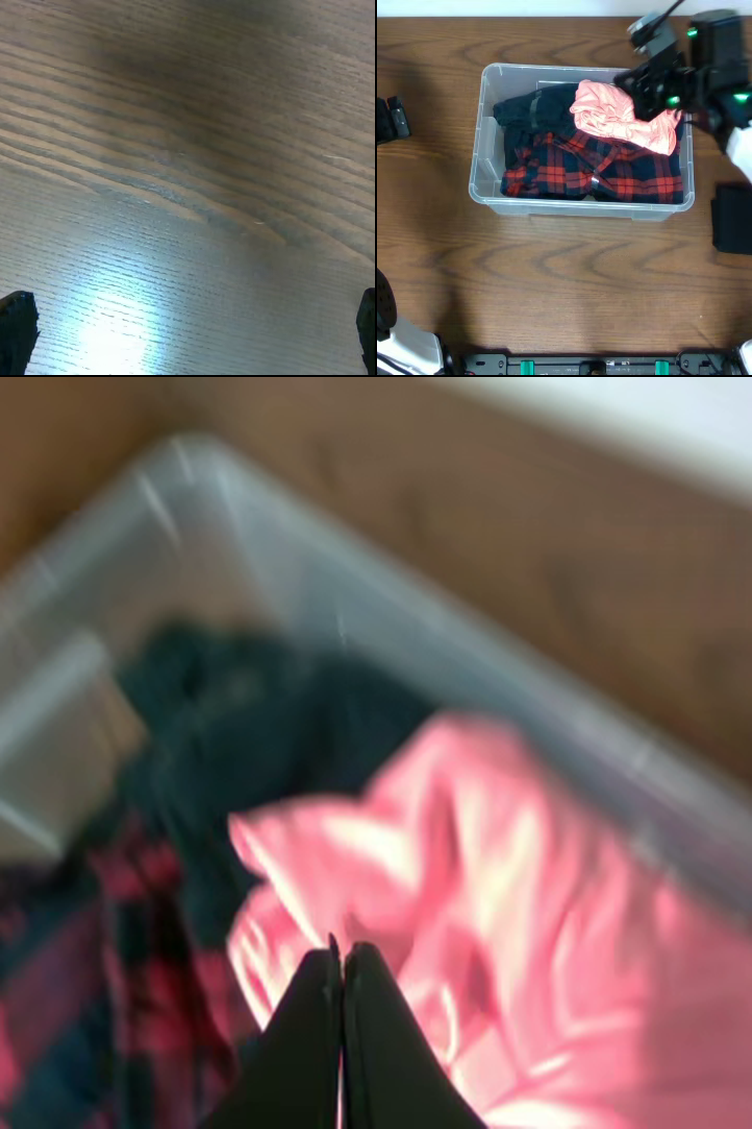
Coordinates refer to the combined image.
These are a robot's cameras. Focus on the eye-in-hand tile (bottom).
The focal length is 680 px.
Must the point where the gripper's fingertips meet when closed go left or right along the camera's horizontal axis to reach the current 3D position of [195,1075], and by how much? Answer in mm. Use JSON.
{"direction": "left", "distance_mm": 52}

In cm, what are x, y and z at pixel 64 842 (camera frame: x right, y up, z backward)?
(-16.5, -4.7, -34.9)

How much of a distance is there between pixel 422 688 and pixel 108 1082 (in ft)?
0.561

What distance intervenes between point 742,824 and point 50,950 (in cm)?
22.3

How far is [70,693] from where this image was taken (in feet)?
1.027

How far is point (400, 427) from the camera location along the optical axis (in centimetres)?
47.0

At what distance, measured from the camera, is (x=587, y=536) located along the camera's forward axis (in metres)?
0.401

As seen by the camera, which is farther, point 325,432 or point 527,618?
point 325,432

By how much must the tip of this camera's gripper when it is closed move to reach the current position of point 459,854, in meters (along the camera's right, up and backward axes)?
(0.031, 0.003, -0.121)

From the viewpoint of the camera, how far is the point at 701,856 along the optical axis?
19.9 centimetres

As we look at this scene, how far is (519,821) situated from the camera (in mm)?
213

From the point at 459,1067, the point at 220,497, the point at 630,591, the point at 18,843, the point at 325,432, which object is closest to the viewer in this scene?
the point at 459,1067

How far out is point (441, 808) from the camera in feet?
0.717

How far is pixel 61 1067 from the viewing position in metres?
0.209

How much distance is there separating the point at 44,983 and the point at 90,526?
188 mm

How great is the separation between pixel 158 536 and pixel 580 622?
0.226m

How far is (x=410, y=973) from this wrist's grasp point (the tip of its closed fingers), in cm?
10.9

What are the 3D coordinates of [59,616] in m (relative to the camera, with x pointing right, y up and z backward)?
(-0.140, 0.061, -0.292)

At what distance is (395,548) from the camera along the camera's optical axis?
16.77 inches

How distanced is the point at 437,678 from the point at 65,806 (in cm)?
21.1

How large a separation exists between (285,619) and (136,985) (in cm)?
18.3

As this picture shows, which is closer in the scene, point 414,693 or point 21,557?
point 414,693

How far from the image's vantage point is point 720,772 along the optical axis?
0.330 m

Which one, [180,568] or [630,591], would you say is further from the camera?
[630,591]

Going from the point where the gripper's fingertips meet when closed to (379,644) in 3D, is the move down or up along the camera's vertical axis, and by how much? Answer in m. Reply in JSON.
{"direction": "up", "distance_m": 0.077}

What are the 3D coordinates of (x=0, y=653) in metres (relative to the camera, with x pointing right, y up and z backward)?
(-0.162, 0.043, -0.283)

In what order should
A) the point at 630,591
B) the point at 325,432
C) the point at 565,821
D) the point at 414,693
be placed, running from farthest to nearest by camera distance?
the point at 325,432 → the point at 630,591 → the point at 414,693 → the point at 565,821
